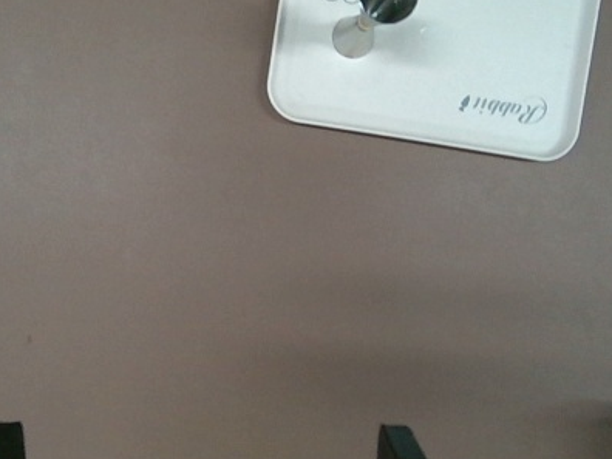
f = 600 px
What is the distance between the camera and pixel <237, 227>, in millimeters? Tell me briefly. The camera is separated from pixel <237, 227> by 575 millimeters.
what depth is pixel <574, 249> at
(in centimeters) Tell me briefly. The estimated depth of pixel <574, 249> from the camera is 62.9 centimeters.
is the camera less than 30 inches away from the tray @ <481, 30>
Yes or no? Yes.
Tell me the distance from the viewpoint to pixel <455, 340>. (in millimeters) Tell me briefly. The z-distance from the camera to pixel <455, 340> is 613 millimeters.
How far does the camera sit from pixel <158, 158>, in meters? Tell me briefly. Seen from the camera, pixel <158, 158> lies at a depth of 0.561 meters.
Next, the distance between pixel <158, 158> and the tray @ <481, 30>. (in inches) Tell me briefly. The estimated distance from the tray @ <481, 30> to pixel <158, 158> is 13.3 inches.
